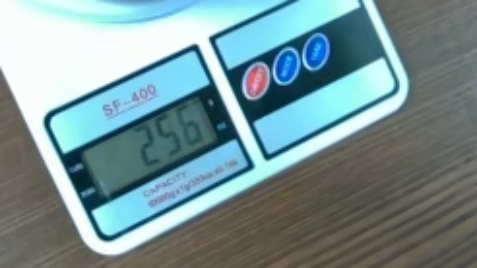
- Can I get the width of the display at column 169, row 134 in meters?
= 0.02
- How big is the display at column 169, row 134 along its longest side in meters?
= 0.05
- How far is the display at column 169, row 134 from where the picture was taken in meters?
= 0.25
